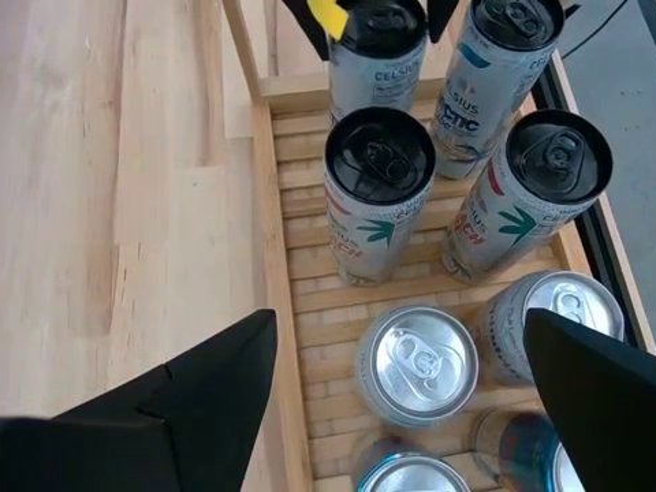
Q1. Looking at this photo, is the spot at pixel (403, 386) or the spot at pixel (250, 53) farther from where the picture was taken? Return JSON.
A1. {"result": "spot at pixel (250, 53)"}

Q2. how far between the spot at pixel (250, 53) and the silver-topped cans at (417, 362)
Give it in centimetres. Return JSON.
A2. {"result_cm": 26.6}

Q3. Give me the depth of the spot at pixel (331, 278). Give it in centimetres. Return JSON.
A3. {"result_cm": 36.2}

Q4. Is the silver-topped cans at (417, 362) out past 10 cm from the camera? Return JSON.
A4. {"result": true}

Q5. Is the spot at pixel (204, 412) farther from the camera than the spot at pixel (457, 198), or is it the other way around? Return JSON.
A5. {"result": "spot at pixel (457, 198)"}

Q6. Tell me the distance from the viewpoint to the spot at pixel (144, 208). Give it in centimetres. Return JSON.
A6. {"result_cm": 38.8}

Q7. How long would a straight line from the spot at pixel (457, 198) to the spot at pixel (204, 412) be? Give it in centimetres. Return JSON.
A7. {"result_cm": 34.6}

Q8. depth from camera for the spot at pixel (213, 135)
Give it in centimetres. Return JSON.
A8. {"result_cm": 41.0}

